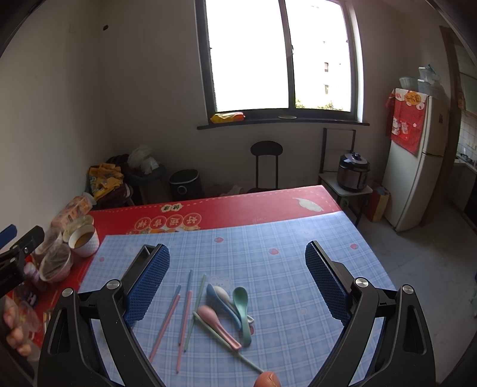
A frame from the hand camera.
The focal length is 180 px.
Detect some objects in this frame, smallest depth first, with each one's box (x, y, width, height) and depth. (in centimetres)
1. pink plastic spoon: [197, 305, 45, 46]; 36.2 cm
2. blue plastic spoon: [206, 283, 36, 47]; 39.9 cm
3. chopstick: [149, 285, 32, 78]; 39.9 cm
4. green plastic spoon: [233, 287, 18, 60]; 40.0 cm
5. white plastic spoon: [213, 286, 41, 38]; 40.1 cm
6. white paper cup: [68, 224, 32, 34]; 52.1 cm
7. yellow plastic package: [89, 163, 35, 38]; 98.1 cm
8. black electric pressure cooker: [337, 152, 33, 40]; 115.8 cm
9. black trash can: [169, 169, 36, 32]; 128.4 cm
10. yellow plastic package: [211, 112, 34, 12]; 128.4 cm
11. black chair: [247, 141, 36, 52]; 134.9 cm

